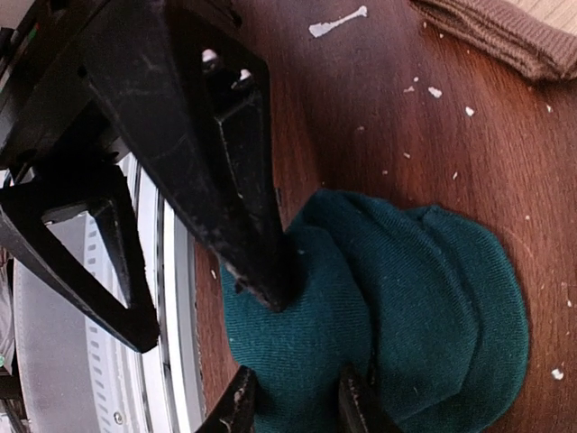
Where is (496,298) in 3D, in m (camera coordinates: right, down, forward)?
(0.061, 0.025, 0.076)

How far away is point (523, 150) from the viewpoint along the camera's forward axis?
0.269 ft

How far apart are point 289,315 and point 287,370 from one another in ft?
0.050

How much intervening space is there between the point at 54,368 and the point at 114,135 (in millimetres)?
324

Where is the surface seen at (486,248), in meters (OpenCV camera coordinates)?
(0.059, 0.010, 0.081)

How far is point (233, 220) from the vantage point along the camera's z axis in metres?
0.064

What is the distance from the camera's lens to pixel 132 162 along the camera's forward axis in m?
0.196

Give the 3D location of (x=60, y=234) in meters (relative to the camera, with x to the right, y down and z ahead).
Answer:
(-0.244, 0.022, 0.259)

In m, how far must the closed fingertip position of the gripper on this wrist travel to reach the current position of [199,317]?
0.069

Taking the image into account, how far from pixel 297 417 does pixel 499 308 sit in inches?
2.64

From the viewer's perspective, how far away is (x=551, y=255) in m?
0.073

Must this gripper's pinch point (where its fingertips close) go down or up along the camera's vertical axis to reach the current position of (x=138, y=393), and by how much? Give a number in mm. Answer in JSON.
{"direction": "down", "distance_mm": 62}

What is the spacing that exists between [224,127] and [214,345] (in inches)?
3.93

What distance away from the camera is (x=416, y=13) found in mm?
108

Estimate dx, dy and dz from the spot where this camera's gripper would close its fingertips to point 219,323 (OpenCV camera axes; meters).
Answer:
(-0.036, -0.004, 0.043)

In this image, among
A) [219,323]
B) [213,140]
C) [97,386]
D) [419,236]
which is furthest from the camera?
[97,386]

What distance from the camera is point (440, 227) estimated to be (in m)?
0.089

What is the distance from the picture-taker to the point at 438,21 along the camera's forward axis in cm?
9.3

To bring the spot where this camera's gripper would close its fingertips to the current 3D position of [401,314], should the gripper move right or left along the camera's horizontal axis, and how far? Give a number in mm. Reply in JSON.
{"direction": "right", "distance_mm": 31}

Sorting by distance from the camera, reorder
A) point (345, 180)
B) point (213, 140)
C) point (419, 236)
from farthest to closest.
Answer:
1. point (345, 180)
2. point (419, 236)
3. point (213, 140)

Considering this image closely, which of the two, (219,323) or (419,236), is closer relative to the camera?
(419,236)

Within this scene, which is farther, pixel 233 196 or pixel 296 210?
pixel 296 210

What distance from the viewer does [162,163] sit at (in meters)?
0.055

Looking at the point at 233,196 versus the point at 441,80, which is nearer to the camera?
the point at 233,196

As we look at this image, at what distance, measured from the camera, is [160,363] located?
0.152 meters

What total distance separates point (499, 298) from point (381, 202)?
4.9 centimetres

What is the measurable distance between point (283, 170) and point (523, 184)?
0.094m
